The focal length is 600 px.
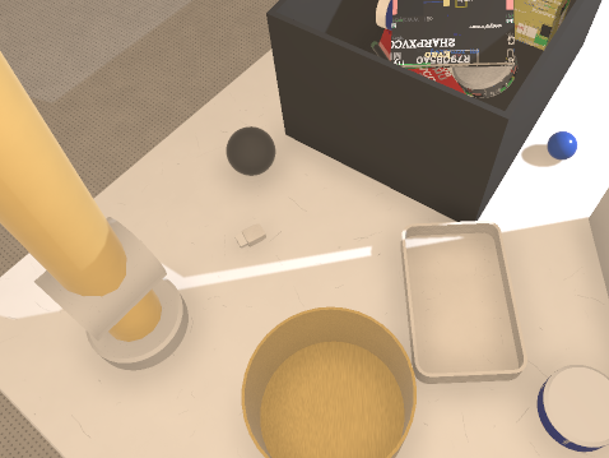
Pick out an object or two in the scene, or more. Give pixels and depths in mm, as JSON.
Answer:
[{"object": "tray", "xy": [460, 304], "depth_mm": 713}, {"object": "pot", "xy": [329, 411], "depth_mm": 664}, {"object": "ball", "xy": [250, 151], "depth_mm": 781}]

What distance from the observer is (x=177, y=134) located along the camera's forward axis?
0.88 m

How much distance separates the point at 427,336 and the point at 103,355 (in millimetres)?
367

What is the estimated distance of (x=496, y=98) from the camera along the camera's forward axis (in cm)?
86.9

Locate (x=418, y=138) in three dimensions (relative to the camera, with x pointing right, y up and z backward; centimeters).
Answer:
(13.4, 10.6, -68.6)

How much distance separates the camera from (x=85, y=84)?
6.210 feet

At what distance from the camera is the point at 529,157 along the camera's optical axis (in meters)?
0.81

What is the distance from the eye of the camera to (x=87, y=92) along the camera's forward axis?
6.154 ft

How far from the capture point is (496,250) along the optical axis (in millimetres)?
745

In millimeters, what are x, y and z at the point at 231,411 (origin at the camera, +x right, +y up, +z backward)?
(-80, -202, -677)

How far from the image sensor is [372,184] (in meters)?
0.81

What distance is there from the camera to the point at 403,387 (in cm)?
64.6
